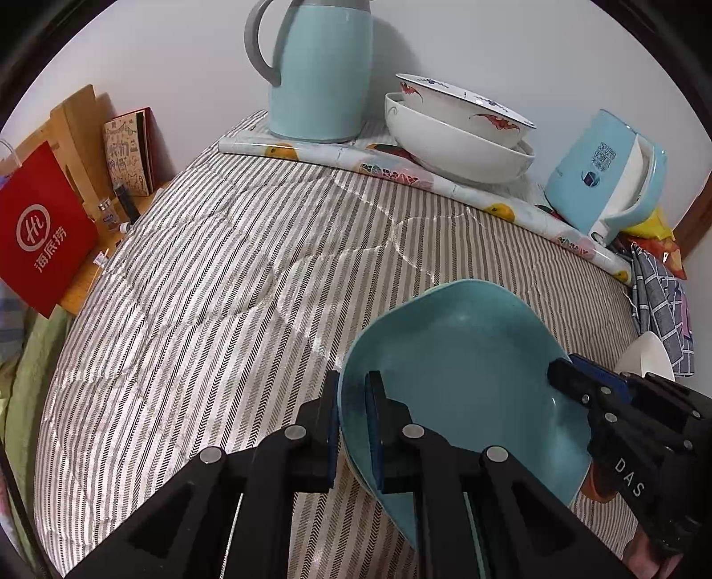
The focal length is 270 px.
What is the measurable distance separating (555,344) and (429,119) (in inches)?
8.52

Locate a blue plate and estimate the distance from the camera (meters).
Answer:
(463,369), 0.154 meters

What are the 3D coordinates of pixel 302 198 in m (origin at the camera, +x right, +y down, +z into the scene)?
(-0.045, -0.102, 0.235)

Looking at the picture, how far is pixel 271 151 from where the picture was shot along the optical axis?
0.253 metres

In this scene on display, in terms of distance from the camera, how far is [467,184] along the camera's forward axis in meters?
0.260

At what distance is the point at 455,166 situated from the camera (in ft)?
0.781

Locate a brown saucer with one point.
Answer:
(596, 490)

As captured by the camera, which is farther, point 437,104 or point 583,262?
point 583,262

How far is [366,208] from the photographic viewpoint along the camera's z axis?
24.0cm

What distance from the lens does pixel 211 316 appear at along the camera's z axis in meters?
0.169

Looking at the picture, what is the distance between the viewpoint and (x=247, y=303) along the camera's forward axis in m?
0.178

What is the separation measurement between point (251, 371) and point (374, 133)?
13.64 inches

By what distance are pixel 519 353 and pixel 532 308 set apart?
8.1 cm

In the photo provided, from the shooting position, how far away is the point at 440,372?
0.151 meters

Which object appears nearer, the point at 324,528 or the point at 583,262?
the point at 324,528

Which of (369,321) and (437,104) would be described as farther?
(437,104)

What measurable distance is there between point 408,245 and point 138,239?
25.1cm

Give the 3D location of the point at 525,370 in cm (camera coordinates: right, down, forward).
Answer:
(11.5, 4.0, 15.1)

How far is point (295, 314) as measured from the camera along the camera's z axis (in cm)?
17.9
